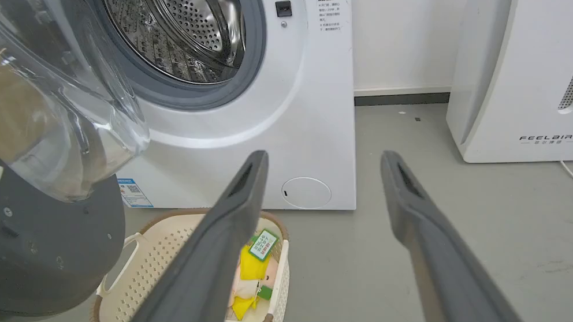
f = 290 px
Question: I want to know how far pixel (x=269, y=287) is from the camera. Use inches. No need to be exact.
Answer: 21

Question: Which is closer to where the photo was taken from, pixel (x=434, y=160) or pixel (x=401, y=120)?
Answer: pixel (x=434, y=160)

Question: what depth is pixel (x=188, y=124) at
Use inches. No need to be exact.
Answer: 23

Question: Let me check the distance from pixel (x=434, y=160) to pixel (x=269, y=287). Use inches. No need to be exact.
Answer: 22

